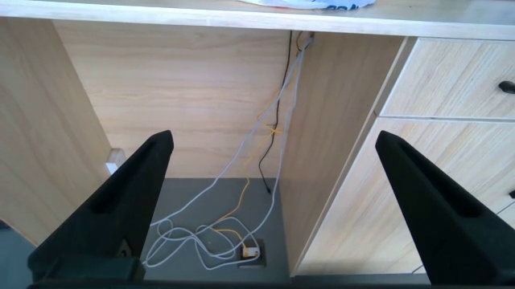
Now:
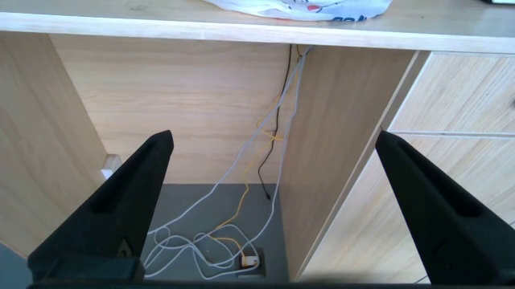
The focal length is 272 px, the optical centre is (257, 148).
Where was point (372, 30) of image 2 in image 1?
[363, 17]
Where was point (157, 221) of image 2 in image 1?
[159, 214]
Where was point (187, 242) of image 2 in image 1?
[190, 234]
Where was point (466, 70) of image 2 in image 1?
[451, 55]
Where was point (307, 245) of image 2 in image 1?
[306, 233]
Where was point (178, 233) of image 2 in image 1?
[180, 225]
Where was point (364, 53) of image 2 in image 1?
[358, 44]
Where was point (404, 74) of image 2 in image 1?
[394, 60]
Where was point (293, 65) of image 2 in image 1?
[292, 59]
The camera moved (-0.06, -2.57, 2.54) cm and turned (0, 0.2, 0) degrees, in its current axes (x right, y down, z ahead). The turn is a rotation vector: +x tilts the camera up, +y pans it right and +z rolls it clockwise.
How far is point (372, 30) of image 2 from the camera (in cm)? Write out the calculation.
Match in image 1: (363, 17)
Lens distortion: small
With the camera's turn undone = (363, 17) rotated by (0, -0.2, 0) degrees = (362, 17)
Disparity in y = 17 − 30 = -13 px
Pixels from centre = 17 − 148 = -131 px
Depth = (focal length × move down − pixels from centre × move ahead) / disparity = (272 × (-2.57) − (-131) × 2.54) / (-13) = (-699.04 − (-332.74)) / (-13) = -366.3 / (-13) = 28.2 cm
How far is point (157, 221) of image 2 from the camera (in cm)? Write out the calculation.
Match in image 1: (159, 214)
Lens distortion: small
With the camera's turn undone = (159, 214) rotated by (0, -0.2, 0) degrees = (158, 214)
Disparity in y = 214 − 221 = -7 px, too small to triangulate
Depth by eye ≈ 114.3 cm
